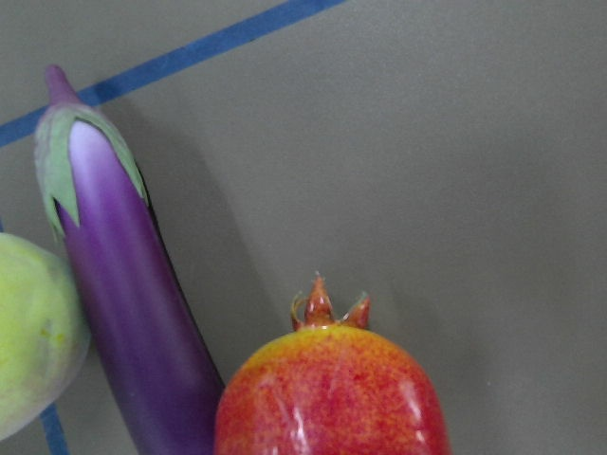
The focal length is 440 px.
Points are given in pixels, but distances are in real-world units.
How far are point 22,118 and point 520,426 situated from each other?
268 mm

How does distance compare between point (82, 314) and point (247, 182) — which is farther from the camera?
point (247, 182)

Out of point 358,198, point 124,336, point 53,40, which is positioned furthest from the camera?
point 53,40

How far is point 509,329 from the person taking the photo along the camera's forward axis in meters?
0.182

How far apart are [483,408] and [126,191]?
0.174 meters

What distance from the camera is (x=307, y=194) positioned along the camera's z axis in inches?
7.62

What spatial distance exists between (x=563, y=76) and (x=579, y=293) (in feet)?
0.290

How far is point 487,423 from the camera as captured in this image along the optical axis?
184mm

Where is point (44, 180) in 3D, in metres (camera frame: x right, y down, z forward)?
(-0.103, -0.018, 0.173)

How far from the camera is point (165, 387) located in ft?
0.552

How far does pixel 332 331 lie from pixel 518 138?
11.1cm

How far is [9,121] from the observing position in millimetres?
215

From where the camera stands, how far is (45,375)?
161mm

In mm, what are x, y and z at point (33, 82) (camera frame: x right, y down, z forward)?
(-132, -70, 213)

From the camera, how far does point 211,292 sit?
201mm

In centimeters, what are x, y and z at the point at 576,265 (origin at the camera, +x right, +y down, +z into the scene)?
(11.1, 1.6, 17.8)

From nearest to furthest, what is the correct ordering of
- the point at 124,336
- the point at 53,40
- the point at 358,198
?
the point at 124,336
the point at 358,198
the point at 53,40

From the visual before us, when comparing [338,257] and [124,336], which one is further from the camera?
[338,257]

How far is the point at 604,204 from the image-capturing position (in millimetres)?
176

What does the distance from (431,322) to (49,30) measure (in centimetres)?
22.5

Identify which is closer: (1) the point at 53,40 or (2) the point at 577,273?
(2) the point at 577,273

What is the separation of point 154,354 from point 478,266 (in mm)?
136

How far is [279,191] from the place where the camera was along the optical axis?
0.642 feet
